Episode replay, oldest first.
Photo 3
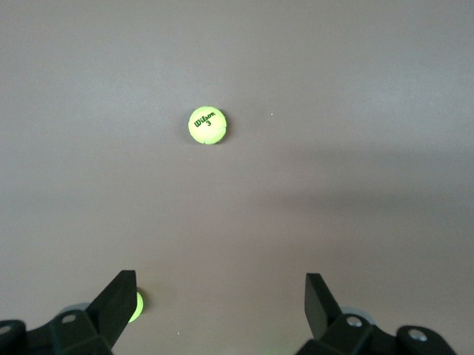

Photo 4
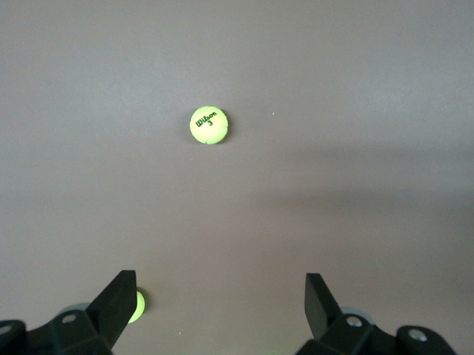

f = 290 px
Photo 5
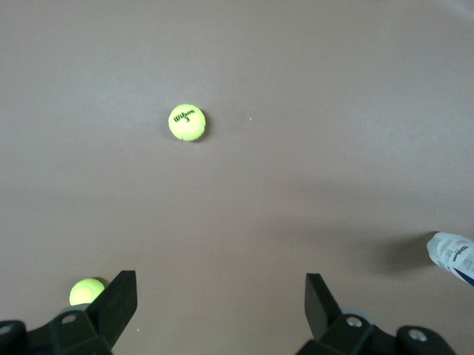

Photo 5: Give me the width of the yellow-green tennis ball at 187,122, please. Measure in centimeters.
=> 6.9
